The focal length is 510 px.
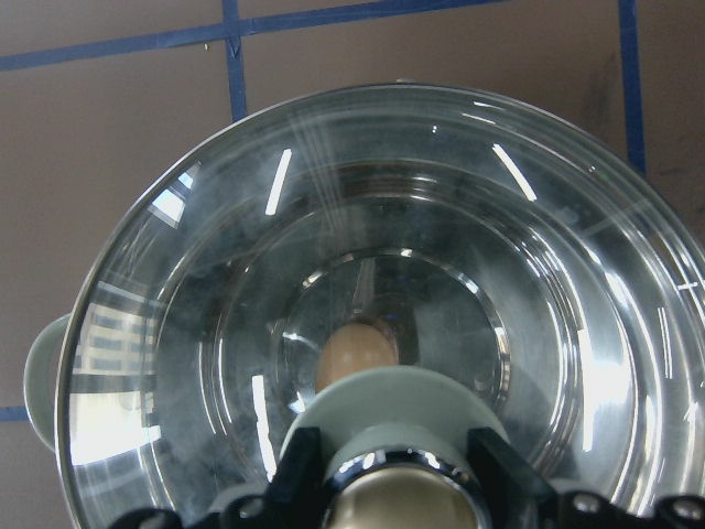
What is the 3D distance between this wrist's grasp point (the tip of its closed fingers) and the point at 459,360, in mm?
112

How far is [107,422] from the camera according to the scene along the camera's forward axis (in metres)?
0.20

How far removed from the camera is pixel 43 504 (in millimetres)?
354

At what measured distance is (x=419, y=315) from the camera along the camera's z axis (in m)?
0.26

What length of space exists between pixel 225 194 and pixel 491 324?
0.471 ft

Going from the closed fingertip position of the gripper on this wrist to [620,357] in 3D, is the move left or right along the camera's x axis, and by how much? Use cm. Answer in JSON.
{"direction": "right", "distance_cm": 9.3}

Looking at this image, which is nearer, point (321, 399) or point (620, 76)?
point (321, 399)

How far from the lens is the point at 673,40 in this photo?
301 mm

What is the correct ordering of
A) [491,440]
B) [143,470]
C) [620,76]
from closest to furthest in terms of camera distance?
[491,440], [143,470], [620,76]

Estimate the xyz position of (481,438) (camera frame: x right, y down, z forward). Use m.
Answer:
(0.035, 0.051, 0.146)

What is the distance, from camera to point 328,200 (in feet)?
0.75

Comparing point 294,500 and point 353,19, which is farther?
point 353,19

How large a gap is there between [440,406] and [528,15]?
26.1 centimetres

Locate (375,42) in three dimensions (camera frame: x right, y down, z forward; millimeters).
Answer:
(10, -136, 317)

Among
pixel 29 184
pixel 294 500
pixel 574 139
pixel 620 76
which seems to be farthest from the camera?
pixel 29 184

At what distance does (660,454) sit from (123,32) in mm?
373

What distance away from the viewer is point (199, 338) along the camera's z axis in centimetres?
23.6

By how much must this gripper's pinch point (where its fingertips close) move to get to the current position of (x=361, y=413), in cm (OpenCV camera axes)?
(-1.0, -1.6, -1.3)

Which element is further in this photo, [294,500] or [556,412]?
[556,412]

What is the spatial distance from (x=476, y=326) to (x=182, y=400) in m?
0.14

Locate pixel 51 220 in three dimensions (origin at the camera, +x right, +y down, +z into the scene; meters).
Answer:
(-0.207, -0.027, 0.342)

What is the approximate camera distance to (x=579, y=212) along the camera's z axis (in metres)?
0.20

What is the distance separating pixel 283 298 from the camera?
258 mm

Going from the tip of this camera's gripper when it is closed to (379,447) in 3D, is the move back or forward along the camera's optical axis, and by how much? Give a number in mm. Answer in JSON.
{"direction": "back", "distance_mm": 31}

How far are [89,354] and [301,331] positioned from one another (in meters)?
0.10

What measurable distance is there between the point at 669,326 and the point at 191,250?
0.19m

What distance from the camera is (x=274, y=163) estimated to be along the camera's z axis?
0.679 ft
